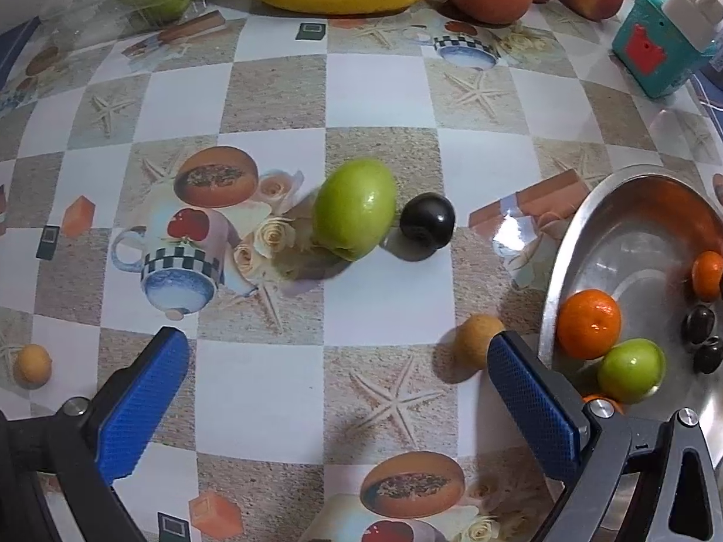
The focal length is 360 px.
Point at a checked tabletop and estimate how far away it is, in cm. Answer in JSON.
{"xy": [374, 106], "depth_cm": 21.4}
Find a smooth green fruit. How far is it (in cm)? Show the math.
Position in the image: (354, 207)
Endpoints: (320, 189), (392, 225)
Size in the image = √((392 − 320)² + (225 − 189)²) = 80 px
Actual size ≈ 3.7 cm
Depth = focal length × actual size ÷ size in the image = 360 × 3.7 ÷ 80 = 16.6 cm
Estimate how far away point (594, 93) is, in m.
0.221
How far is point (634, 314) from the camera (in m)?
0.165
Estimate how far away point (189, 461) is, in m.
0.149
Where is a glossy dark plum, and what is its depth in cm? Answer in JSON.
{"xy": [428, 218], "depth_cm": 16.9}
